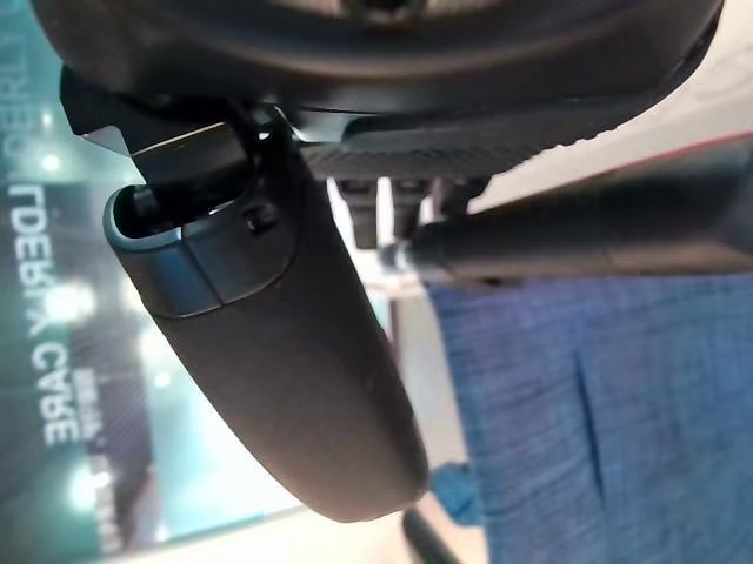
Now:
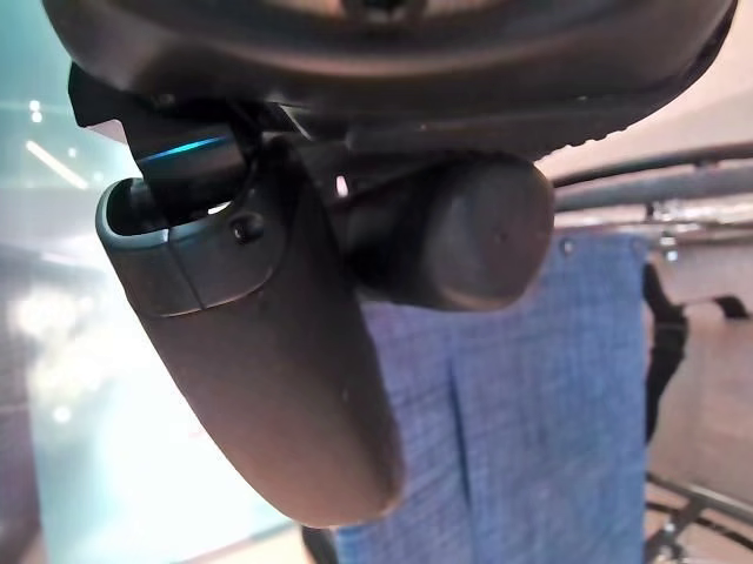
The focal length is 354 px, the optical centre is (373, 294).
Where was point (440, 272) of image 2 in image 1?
moved
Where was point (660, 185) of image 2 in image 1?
out of view
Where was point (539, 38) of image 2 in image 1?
on the gripper
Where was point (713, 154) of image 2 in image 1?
out of view
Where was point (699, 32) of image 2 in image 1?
on the gripper
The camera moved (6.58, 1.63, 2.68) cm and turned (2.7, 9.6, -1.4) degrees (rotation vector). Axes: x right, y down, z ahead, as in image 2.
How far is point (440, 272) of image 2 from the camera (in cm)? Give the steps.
Same point in image 1: it moved, so can't triangulate
Depth ≈ 7.0 cm
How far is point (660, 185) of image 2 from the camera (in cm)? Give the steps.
Same point in image 1: out of view, so can't triangulate
Depth ≈ 29.6 cm
